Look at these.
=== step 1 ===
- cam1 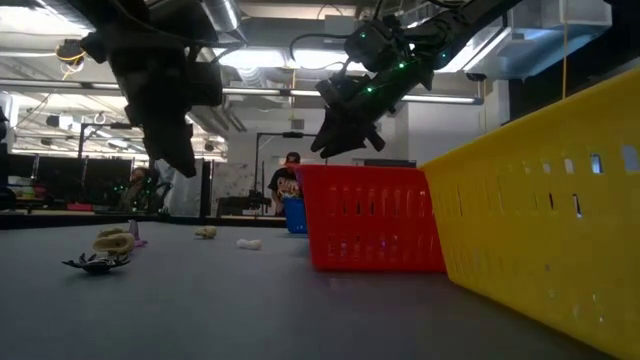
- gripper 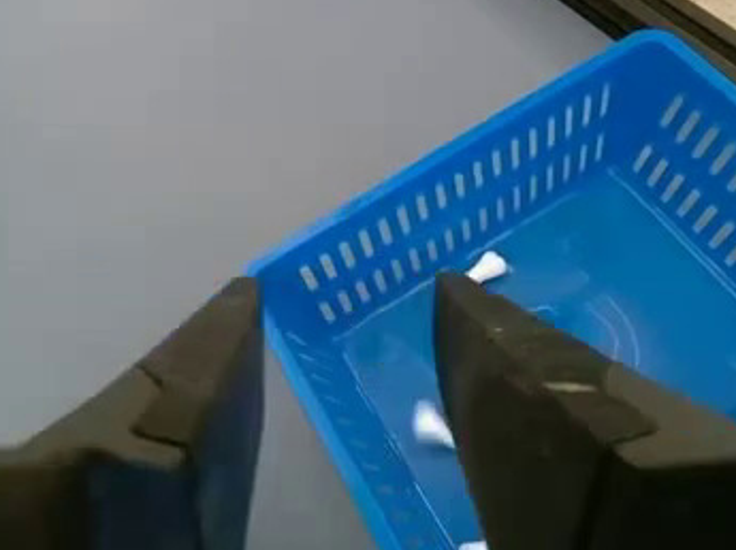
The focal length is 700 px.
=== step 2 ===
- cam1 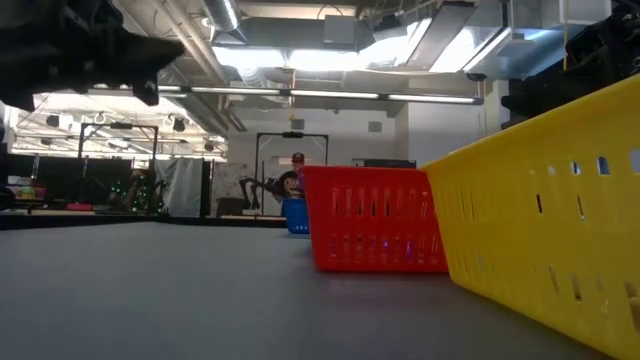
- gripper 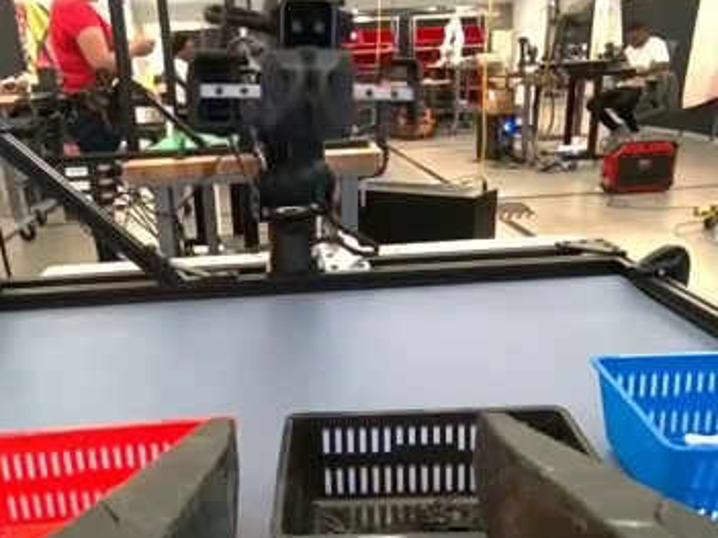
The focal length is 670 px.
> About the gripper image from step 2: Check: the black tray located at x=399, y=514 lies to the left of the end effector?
no
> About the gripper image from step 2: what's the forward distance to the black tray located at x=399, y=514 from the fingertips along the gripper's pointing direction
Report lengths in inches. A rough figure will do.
Approximately 9 in.
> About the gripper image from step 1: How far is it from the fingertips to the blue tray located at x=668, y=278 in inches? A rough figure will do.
Distance is 7 in.
